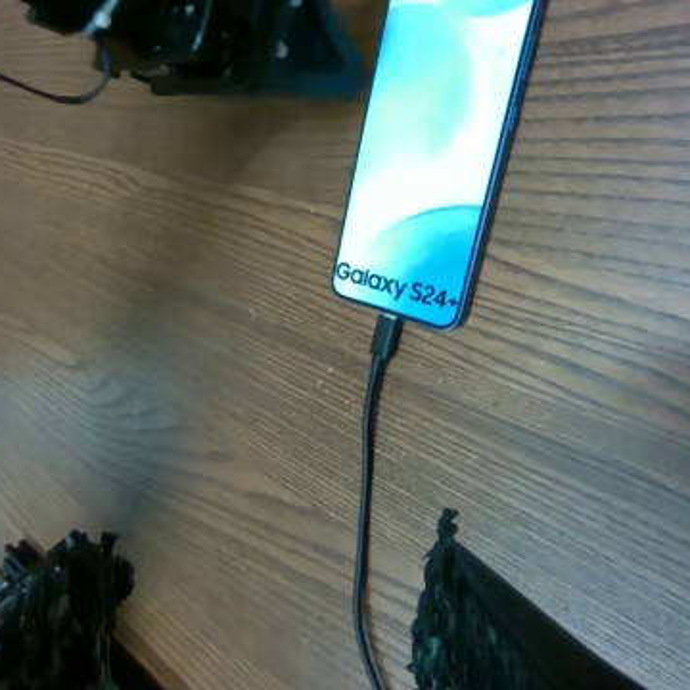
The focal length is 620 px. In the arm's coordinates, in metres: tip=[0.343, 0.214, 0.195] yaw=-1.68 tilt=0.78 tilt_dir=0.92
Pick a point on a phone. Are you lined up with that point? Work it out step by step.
Phone: at (457, 54)
Spot straight below the gripper: (603, 405)
Gap right in the picture: about -0.062 m
Gap up in the picture: about 0.151 m
Picture right, in the arm's axes = (cos(yaw), sin(yaw)) = (cos(-1.68), sin(-1.68)) = (-0.109, -0.994)
Picture up, in the arm's axes = (-sin(yaw), cos(yaw)) = (0.994, -0.109)
Move = gap right * picture right + gap up * picture up = -0.062 * (-0.109, -0.994) + 0.151 * (0.994, -0.109) = (0.157, 0.045) m
Goal = tip + move = (0.343, 0.214) + (0.157, 0.045) = (0.500, 0.259) m
Length of the move = sqrt(0.157^2 + 0.045^2) = 0.163 m
Lined up (within 0.02 m)? 0.163 >= 0.02, so no
